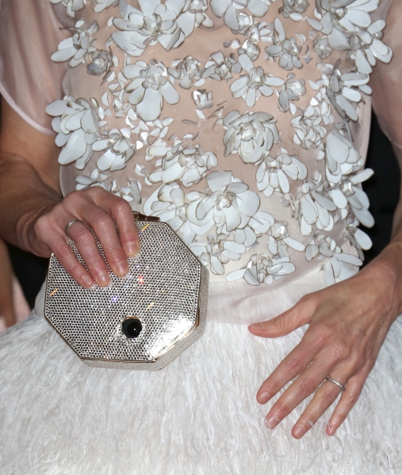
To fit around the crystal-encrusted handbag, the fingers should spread 140 mm.
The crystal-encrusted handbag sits 787 mm from the camera.
